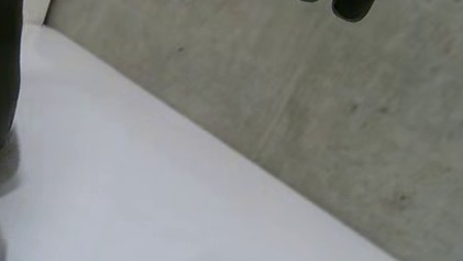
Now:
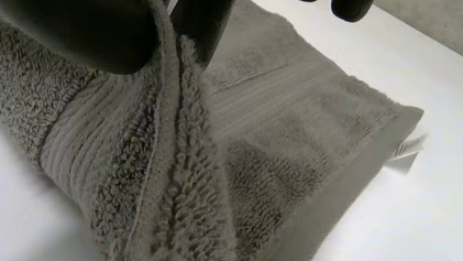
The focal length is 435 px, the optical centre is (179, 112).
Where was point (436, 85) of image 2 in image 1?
out of view
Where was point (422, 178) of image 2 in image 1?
out of view
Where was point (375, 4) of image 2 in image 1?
out of view
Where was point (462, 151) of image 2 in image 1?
out of view
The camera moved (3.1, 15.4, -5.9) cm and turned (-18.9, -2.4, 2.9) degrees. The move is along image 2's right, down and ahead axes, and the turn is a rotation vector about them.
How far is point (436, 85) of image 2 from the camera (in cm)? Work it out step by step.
Same point in image 1: out of view, so can't triangulate
Depth by eye ≈ 49.6 cm
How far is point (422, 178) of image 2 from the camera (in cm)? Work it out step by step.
Same point in image 1: out of view, so can't triangulate
Depth by eye ≈ 35.4 cm
